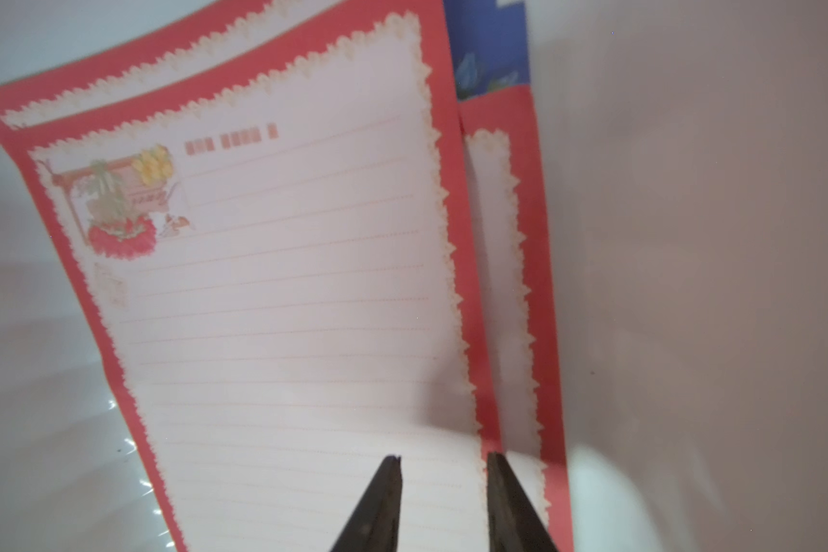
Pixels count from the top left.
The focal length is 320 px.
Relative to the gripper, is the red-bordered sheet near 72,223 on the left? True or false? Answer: true
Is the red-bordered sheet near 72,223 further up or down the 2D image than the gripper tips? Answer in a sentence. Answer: The red-bordered sheet near 72,223 is further up in the 2D image.
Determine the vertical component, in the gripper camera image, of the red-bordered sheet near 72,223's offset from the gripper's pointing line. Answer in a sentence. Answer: The up/down offset of the red-bordered sheet near 72,223 from the tool axis, in the end effector's frame, is 5 cm up.
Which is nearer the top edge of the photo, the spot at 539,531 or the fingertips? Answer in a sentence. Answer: The fingertips are closer to the top edge than the spot at 539,531.
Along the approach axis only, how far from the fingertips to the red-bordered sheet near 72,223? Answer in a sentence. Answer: To be level with the red-bordered sheet near 72,223, the gripper must still advance 7 cm.
